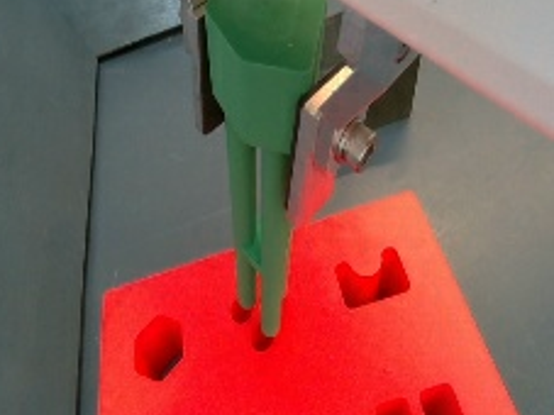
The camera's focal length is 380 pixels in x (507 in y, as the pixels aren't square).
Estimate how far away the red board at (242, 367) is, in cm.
22.6
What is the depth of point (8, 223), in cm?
31.9
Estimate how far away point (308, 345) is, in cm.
23.3
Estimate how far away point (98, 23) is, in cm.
50.4
